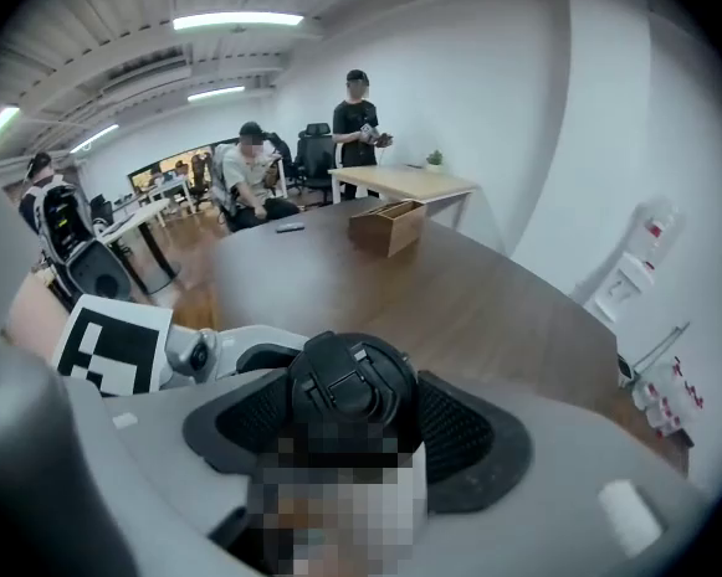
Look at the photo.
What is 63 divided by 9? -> It is 7.
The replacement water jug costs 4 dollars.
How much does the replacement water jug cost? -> 4 dollars
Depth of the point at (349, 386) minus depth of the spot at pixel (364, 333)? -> -0.252 meters.
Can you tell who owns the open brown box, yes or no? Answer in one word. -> No
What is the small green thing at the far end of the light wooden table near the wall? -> It is a small potted plant.
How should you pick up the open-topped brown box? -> Grip its sides gently, keeping it upright.
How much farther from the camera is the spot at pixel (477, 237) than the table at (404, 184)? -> 0.507 meters.
